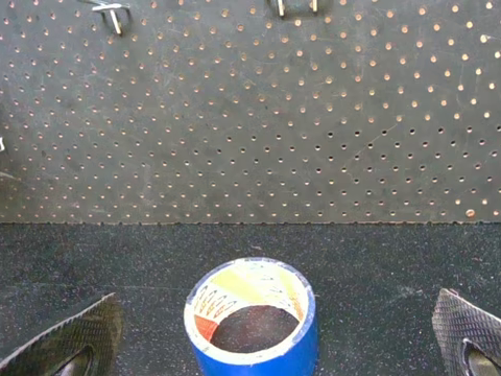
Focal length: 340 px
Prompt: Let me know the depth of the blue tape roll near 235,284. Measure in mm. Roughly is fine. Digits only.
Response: 273

